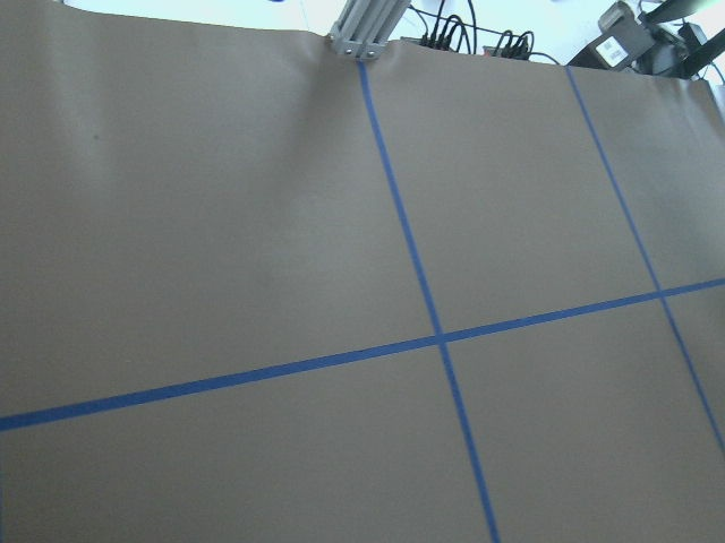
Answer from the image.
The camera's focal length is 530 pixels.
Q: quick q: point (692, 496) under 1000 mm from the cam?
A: yes
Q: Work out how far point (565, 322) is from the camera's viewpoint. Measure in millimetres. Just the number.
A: 655
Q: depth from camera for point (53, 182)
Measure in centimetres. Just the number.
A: 46
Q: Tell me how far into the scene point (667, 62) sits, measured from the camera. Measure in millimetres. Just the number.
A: 1159
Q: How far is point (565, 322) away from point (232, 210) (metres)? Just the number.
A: 0.42
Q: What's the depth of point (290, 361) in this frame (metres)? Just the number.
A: 0.49
